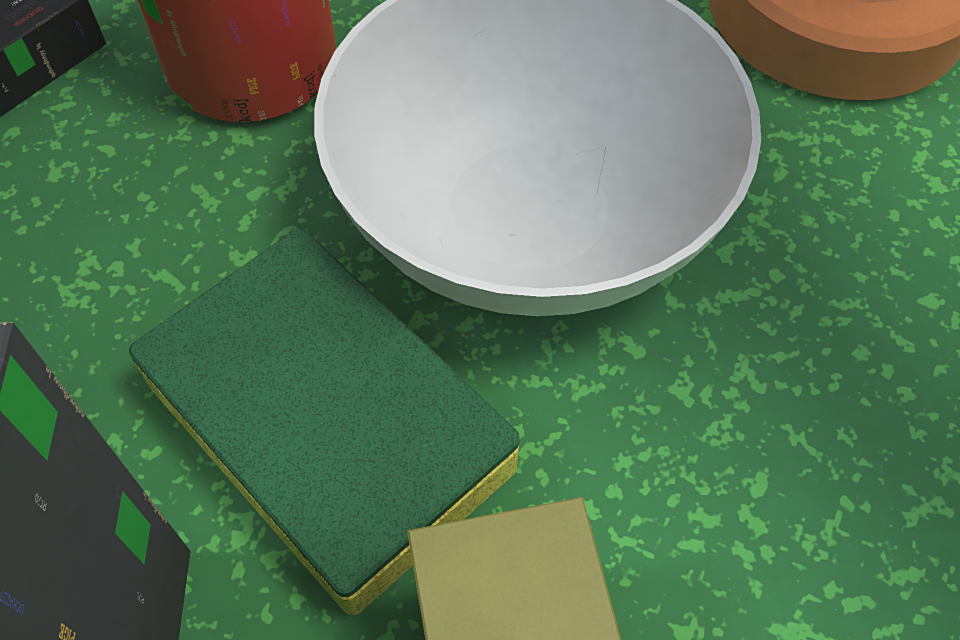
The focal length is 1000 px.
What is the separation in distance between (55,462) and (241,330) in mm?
121

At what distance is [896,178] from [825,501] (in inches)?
5.84

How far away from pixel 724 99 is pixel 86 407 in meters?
0.25

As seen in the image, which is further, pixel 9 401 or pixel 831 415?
pixel 831 415

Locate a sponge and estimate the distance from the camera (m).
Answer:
(327, 414), 0.319 m

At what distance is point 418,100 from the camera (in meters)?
0.40

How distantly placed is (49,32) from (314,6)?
4.62 inches

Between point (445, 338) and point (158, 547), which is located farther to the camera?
point (445, 338)

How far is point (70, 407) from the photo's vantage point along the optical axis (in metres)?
0.23

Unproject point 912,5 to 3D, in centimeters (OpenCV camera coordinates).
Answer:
(17.7, -12.9, 40.7)

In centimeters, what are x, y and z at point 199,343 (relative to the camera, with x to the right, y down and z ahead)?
(-9.4, 0.8, 33.3)

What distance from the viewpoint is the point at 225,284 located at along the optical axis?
1.131ft

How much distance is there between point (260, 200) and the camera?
39.8 cm

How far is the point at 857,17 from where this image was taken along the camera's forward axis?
0.40 metres

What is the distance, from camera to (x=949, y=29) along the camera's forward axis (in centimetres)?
40.2

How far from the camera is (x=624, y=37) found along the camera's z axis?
393 mm

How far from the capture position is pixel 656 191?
0.39 metres

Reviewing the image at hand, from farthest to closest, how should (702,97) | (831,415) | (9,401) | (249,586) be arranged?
(702,97)
(831,415)
(249,586)
(9,401)
